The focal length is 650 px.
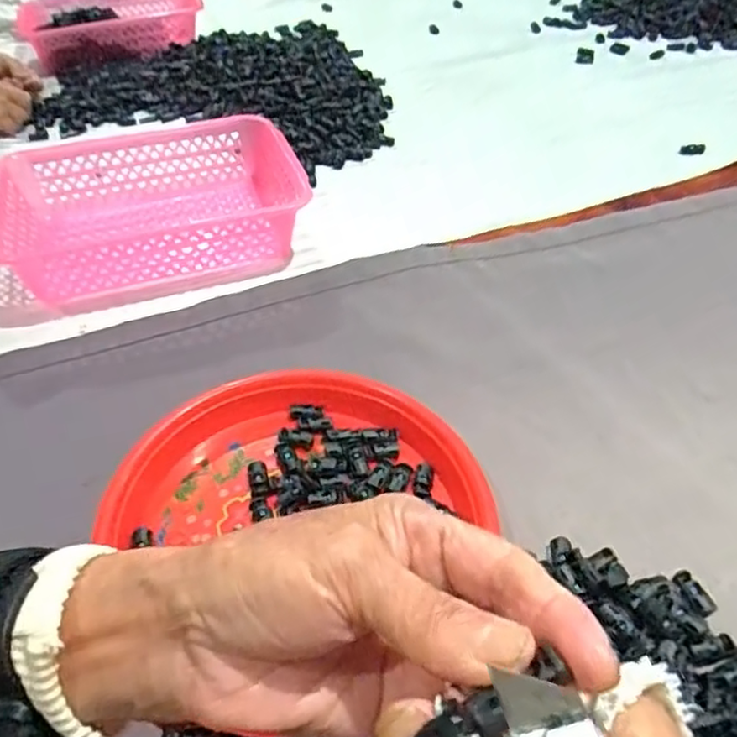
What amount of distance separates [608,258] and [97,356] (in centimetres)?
51.7

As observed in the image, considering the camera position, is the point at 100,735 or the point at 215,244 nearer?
the point at 100,735

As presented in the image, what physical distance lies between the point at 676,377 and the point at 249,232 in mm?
409

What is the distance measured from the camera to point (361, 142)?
0.866m

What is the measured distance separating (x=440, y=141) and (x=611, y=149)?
0.728ft

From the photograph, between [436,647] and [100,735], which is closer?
[436,647]

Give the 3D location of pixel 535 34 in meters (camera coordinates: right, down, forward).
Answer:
(0.297, -0.598, 1.157)

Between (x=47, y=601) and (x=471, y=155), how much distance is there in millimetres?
762

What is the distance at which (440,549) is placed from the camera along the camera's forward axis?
0.661 ft

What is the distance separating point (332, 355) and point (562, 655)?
17.23 inches

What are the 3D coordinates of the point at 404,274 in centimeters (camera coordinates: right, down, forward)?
(3.5, -9.5, 65.6)

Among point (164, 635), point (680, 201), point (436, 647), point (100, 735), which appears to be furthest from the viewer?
point (680, 201)

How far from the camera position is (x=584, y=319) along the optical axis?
626 mm

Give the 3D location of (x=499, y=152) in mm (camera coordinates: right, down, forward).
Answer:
(171, -287, 860)

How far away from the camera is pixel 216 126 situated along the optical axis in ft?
2.477

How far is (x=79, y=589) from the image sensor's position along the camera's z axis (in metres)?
0.217

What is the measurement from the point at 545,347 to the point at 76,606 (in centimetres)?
47.6

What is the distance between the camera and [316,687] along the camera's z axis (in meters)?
0.196

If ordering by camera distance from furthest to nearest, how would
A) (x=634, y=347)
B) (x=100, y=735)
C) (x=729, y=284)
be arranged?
(x=729, y=284) → (x=634, y=347) → (x=100, y=735)

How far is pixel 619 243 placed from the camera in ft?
2.345

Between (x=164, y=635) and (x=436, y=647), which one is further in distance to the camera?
(x=164, y=635)

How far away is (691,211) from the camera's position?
76.6cm

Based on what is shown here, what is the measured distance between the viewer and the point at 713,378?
583 millimetres
